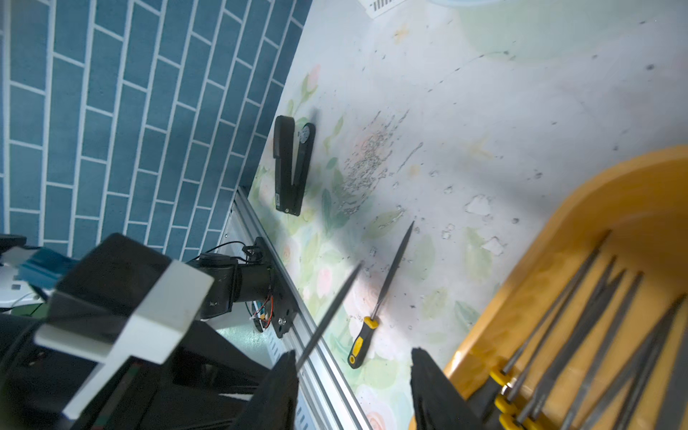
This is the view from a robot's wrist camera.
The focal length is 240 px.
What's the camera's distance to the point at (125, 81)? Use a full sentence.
The estimated depth of the point at (125, 81) from the camera is 44.7 centimetres.
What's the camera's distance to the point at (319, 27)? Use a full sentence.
The estimated depth of the point at (319, 27) from the camera is 44.7 centimetres.
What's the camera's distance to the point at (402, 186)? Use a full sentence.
The estimated depth of the point at (402, 186) from the camera is 27.7 centimetres.
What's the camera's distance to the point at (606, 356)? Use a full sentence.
The estimated depth of the point at (606, 356) from the camera is 14.9 centimetres.
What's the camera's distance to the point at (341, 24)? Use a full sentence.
The estimated depth of the point at (341, 24) from the camera is 39.9 centimetres.
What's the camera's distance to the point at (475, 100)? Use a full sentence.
The estimated depth of the point at (475, 100) from the camera is 22.8 centimetres.
